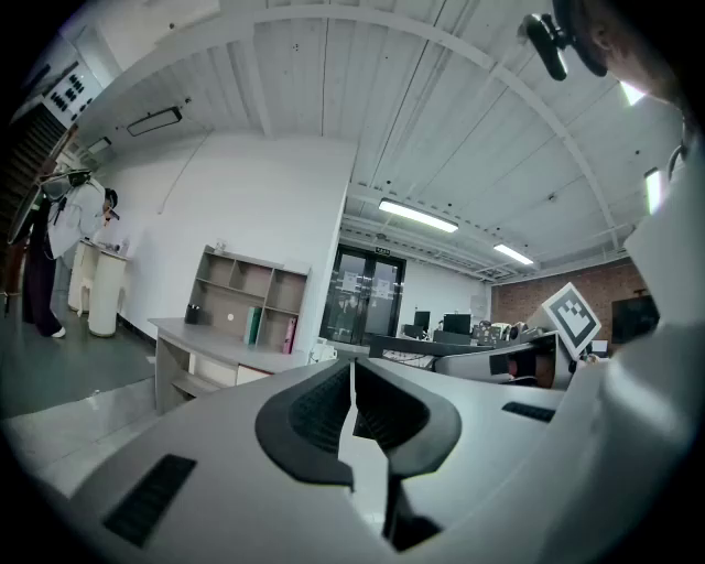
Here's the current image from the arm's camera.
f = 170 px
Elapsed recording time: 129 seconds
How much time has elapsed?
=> The elapsed recording time is 129 seconds.
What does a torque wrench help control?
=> How tightly a bolt is turned
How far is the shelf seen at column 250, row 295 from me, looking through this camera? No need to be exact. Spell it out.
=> One hundred fifteen centimetres
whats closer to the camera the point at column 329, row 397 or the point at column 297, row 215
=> The point at column 329, row 397
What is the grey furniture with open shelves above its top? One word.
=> Desk
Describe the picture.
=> A fisheye view from a gripper shows a white-walled workspace with a grey shelved unit, a person standing at the left by a pale stand, glass doors, monitors and a brick wall at the back.
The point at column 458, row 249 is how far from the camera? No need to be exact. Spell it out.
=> Three hundred sixteen centimetres
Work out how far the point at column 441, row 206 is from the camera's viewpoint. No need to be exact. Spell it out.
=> Two hundred twenty-seven centimetres
